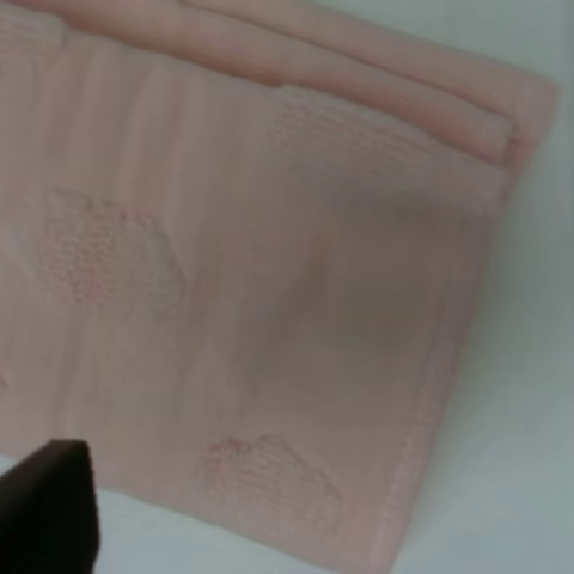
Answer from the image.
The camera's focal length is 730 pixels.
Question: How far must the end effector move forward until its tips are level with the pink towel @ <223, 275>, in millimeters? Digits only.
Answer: 58

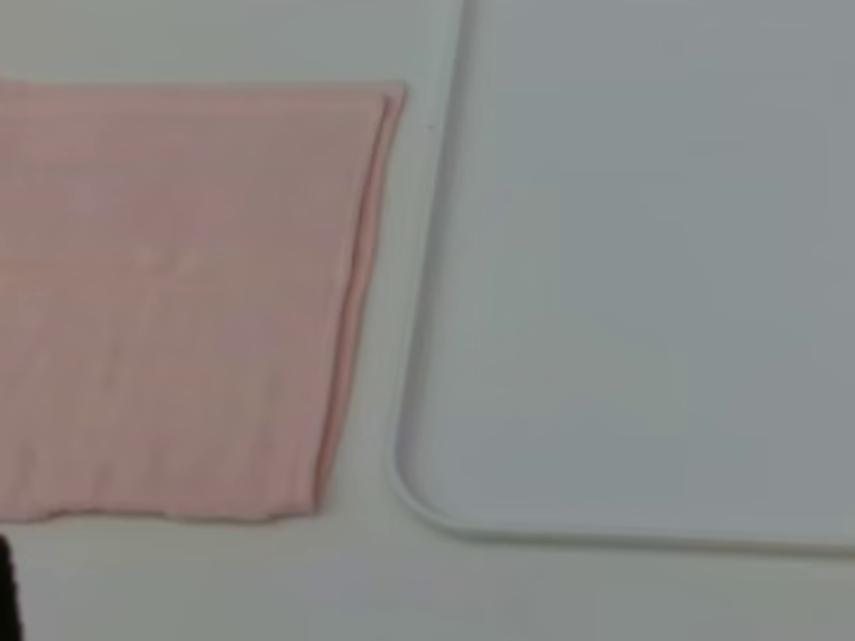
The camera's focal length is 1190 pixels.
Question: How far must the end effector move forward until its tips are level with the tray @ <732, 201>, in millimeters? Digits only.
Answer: 388

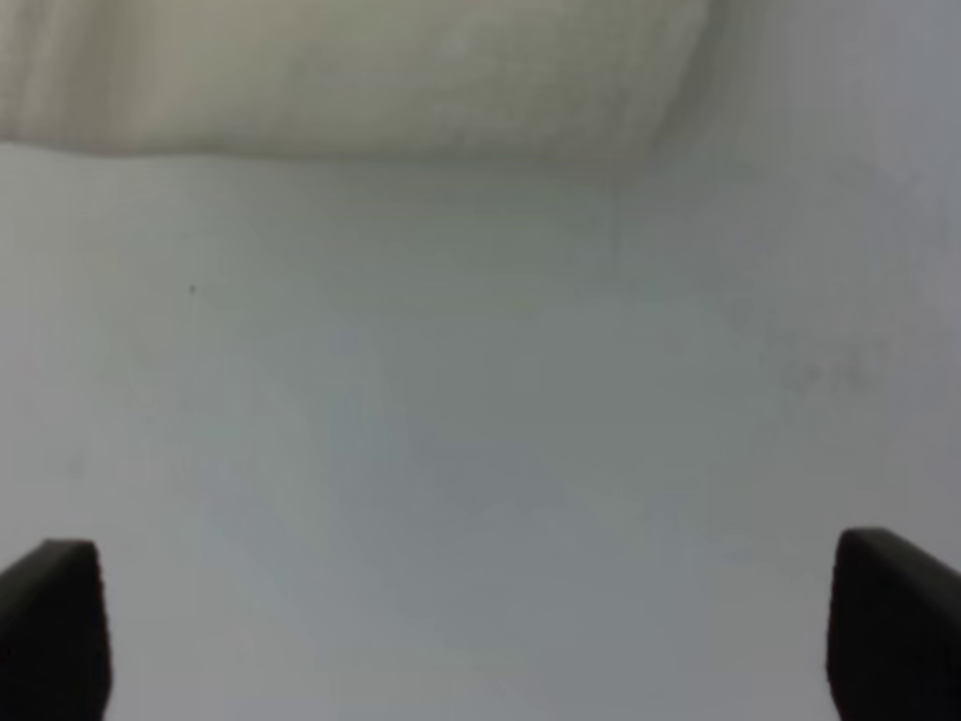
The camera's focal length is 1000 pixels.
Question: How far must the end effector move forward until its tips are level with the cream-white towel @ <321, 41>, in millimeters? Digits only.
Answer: 30

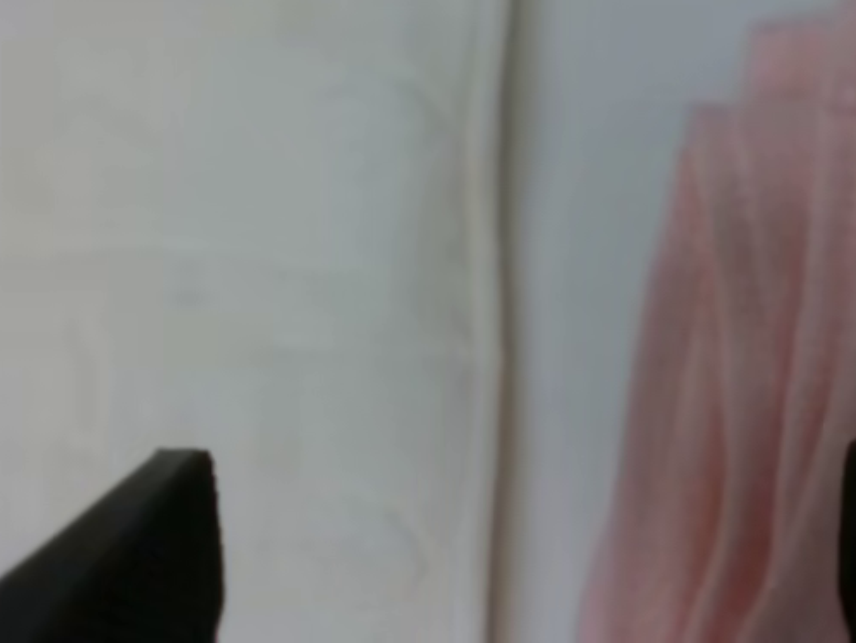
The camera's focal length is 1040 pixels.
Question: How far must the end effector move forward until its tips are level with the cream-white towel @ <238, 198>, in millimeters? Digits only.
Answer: 133

